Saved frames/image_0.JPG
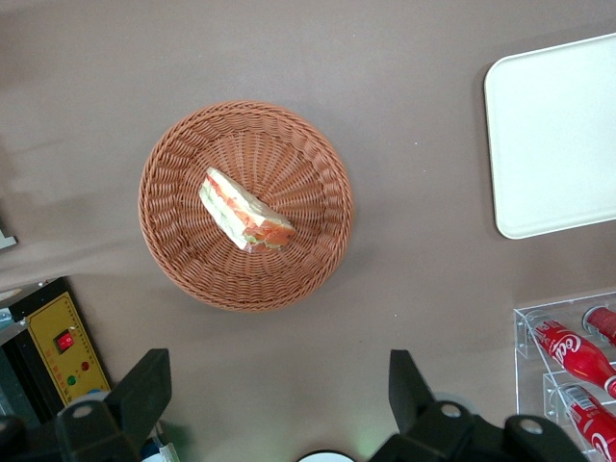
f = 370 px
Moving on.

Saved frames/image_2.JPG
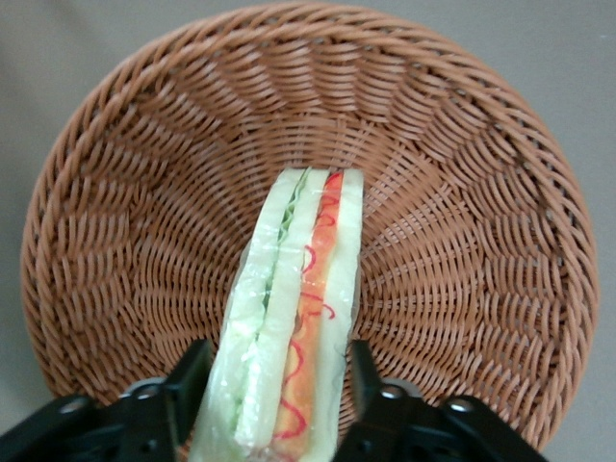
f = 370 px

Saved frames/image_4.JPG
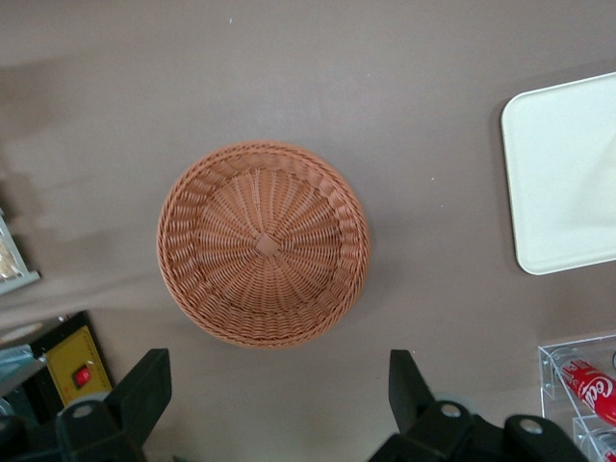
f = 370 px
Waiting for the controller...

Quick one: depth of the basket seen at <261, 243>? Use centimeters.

55.2

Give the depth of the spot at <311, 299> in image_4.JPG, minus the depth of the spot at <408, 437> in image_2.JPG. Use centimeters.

47.0

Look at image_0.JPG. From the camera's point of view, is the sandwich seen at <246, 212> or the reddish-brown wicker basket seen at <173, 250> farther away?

reddish-brown wicker basket

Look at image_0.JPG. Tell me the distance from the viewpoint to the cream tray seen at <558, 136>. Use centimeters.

54.3

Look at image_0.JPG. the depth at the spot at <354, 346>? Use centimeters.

62.5

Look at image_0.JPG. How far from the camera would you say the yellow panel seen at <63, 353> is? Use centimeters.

53.4

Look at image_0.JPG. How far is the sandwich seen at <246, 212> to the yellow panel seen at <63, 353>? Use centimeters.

35.0

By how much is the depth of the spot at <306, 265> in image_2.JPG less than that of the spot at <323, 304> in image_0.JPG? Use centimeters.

44.4

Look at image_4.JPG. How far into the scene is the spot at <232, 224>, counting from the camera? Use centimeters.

54.9

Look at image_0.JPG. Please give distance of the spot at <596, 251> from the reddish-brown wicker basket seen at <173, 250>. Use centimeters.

65.6

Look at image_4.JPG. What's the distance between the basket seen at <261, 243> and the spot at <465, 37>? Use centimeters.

40.1

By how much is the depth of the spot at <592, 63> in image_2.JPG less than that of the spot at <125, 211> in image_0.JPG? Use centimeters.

35.7

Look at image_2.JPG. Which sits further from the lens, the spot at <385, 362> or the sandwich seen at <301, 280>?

spot at <385, 362>

